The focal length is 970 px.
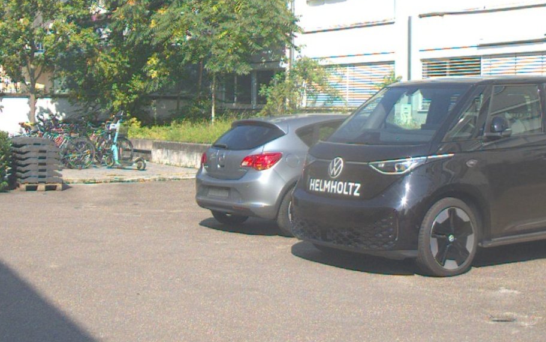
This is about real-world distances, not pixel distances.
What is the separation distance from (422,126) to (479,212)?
962mm

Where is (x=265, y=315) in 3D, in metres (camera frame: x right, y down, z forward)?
(-0.06, 1.05, 7.45)

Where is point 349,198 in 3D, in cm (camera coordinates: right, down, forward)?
(76, 26, 968)

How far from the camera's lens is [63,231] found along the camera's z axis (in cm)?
1218

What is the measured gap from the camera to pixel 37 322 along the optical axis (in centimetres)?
699

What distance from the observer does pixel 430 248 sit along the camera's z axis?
9.25 metres

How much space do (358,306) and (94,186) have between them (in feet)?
41.2

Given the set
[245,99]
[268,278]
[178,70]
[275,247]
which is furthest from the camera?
[245,99]

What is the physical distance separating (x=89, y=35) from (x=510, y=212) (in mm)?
18120

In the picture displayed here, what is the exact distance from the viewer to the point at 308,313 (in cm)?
757

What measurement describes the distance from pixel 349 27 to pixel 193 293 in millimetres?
19789

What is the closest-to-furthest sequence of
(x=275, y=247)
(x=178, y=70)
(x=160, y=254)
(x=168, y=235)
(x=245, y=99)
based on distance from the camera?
(x=160, y=254), (x=275, y=247), (x=168, y=235), (x=178, y=70), (x=245, y=99)

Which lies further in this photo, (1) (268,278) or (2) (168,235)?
(2) (168,235)

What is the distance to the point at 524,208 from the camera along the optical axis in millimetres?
9932

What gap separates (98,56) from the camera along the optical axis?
27.8 metres

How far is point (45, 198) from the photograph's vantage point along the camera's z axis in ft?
56.4

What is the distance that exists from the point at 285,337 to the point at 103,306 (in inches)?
64.8

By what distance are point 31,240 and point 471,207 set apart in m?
5.05

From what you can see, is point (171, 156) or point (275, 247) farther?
point (171, 156)

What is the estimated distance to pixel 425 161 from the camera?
30.8 ft

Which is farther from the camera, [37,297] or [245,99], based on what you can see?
[245,99]

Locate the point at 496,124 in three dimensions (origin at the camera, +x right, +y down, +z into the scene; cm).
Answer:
(224, -45, 985)

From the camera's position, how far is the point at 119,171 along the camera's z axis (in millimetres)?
22448
